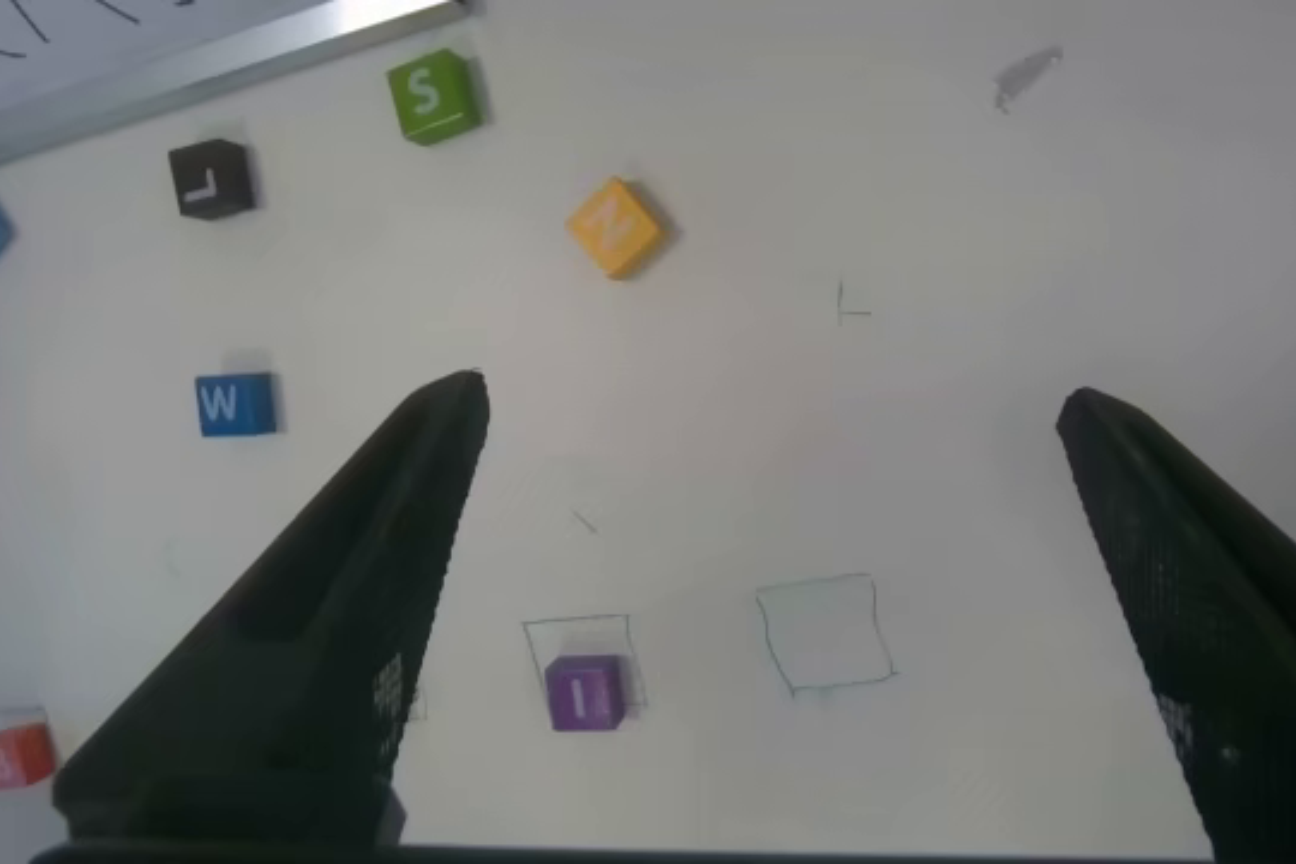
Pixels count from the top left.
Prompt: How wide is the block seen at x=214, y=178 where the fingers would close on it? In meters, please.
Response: About 0.03 m.

